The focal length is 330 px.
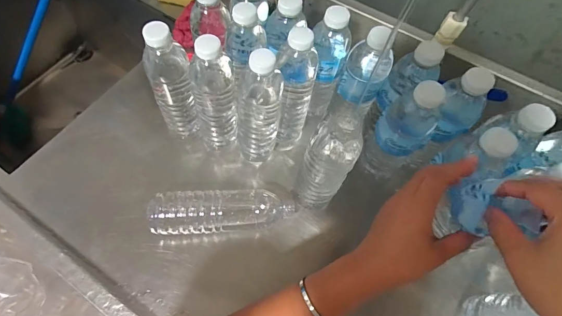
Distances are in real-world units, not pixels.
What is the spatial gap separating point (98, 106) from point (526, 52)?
72.3 centimetres

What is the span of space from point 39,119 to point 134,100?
71.8 centimetres

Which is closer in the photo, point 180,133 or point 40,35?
point 180,133

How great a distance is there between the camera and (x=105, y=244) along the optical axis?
1.547 feet

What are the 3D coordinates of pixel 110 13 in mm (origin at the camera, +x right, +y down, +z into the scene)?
(-589, -499, 1086)

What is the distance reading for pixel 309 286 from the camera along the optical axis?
333 mm

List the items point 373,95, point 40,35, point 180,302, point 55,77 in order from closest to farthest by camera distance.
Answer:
point 180,302 < point 373,95 < point 40,35 < point 55,77

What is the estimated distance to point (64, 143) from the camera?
1.654ft

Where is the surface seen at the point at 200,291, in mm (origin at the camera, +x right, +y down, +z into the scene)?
(-111, 184, 443)

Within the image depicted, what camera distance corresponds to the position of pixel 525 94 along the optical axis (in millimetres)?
540

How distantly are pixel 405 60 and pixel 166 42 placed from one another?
0.300 m

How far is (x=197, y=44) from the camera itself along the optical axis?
0.372 meters

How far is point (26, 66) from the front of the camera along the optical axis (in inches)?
35.22

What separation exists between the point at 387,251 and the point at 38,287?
0.602m

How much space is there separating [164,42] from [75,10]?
2.762 feet

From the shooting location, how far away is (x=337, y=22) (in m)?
0.420

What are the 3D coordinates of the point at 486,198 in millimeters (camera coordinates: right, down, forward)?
(174, 34, 296)

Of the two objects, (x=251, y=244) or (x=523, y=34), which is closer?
(x=251, y=244)

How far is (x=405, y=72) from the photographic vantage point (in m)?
0.435

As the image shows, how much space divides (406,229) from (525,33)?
456mm

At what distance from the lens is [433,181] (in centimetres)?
31.8

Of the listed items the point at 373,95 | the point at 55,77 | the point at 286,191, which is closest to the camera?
the point at 373,95

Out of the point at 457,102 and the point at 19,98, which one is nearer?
the point at 457,102
